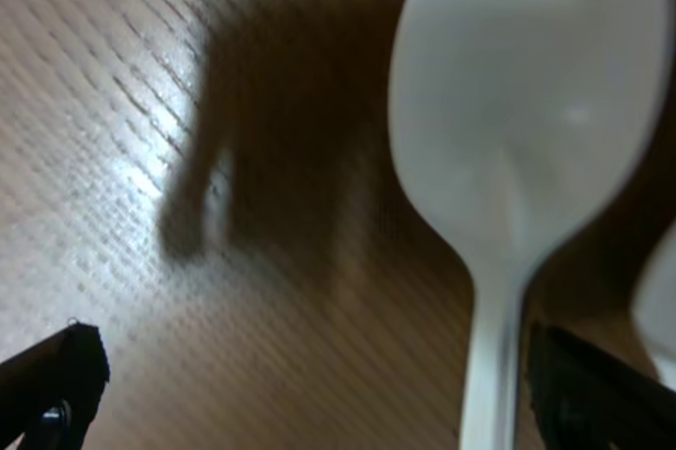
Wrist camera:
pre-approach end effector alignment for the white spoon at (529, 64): 1.4 inches to the right and 2.1 inches up
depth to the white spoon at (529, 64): 3.1 inches
